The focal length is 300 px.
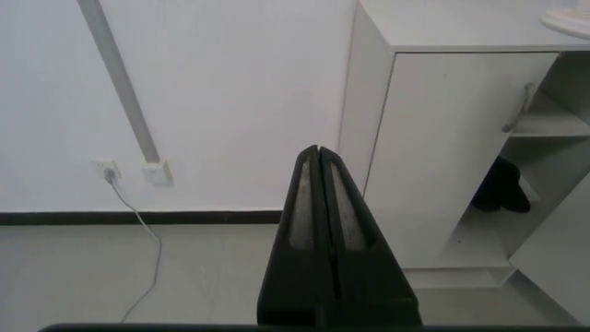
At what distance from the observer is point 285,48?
619 millimetres

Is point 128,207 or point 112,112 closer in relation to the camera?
point 112,112

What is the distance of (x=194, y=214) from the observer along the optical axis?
0.961m

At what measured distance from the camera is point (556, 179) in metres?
0.641

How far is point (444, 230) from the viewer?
64.7cm

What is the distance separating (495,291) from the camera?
33.26 inches

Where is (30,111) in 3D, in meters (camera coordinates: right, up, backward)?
(-0.616, 0.139, -0.715)

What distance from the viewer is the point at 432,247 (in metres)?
0.696

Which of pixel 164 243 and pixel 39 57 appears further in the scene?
pixel 164 243

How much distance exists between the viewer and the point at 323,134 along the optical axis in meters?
0.764

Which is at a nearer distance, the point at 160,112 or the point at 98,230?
the point at 160,112

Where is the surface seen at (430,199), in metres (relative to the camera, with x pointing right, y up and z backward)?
(0.261, -0.055, -0.572)

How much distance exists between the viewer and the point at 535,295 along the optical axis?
838mm

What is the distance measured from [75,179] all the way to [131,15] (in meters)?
0.537

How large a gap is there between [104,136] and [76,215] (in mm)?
378

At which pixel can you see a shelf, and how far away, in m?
(553,125), 0.550 m

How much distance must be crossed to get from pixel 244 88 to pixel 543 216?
722 mm
